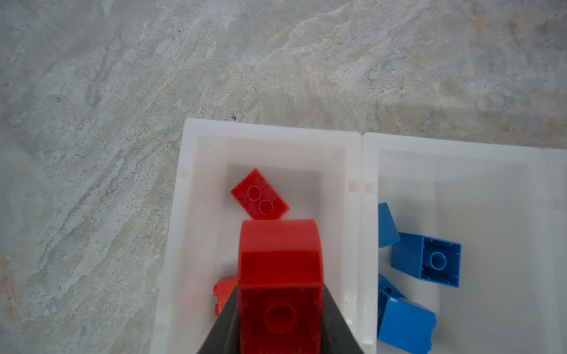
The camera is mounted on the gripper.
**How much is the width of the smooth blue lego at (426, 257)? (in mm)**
Something like 32 mm.

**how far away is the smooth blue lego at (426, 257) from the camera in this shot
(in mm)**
The smooth blue lego at (426, 257) sits about 158 mm away.

